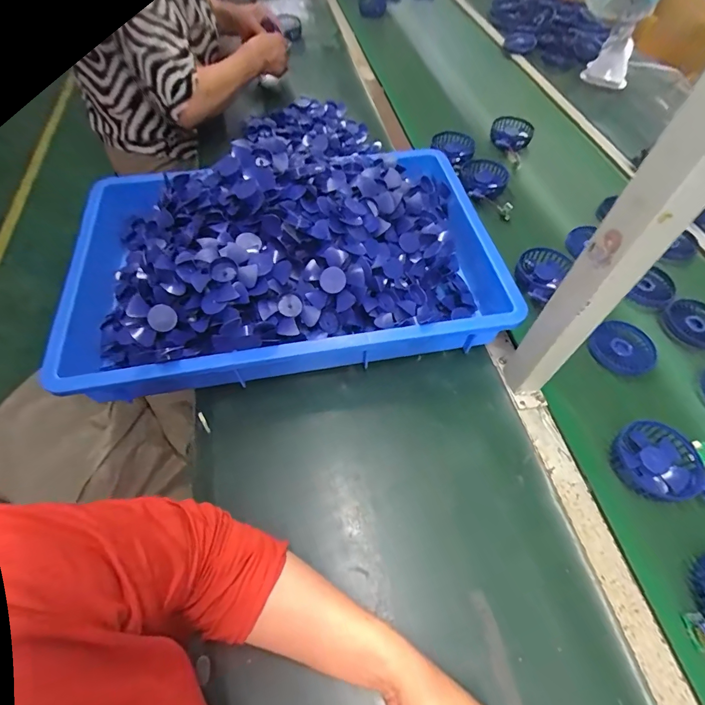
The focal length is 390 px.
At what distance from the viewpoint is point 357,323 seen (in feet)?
1.66

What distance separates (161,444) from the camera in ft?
3.49

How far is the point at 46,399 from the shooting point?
1.05 meters

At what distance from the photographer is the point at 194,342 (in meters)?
0.46

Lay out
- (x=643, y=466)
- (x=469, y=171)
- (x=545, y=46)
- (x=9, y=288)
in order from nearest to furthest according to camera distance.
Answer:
(x=643, y=466), (x=469, y=171), (x=545, y=46), (x=9, y=288)

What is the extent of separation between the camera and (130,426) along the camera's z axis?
1074 millimetres

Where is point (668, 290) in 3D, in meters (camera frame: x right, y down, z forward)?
(0.491, -0.096, 0.599)

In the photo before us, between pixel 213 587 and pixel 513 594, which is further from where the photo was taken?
pixel 513 594

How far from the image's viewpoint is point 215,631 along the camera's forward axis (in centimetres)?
33.5

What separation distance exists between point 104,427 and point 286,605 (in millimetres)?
954

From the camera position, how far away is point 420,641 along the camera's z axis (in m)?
0.37

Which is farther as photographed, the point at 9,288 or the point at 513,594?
the point at 9,288

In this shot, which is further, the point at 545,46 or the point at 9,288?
the point at 9,288

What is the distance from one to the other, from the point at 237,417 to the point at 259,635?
234 millimetres

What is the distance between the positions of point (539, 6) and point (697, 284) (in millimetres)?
1025

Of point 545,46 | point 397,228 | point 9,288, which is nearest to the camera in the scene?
point 397,228

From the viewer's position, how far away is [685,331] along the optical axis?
1.871ft

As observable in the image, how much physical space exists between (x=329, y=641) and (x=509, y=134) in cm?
91.1

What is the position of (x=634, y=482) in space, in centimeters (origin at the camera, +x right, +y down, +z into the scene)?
(31.8, 14.6, 43.4)

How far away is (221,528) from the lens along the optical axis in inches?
13.93

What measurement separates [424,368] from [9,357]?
1537 mm

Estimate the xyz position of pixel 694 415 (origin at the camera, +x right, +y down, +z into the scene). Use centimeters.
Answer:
(50.1, 9.3, 56.5)

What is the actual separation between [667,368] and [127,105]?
0.99 m
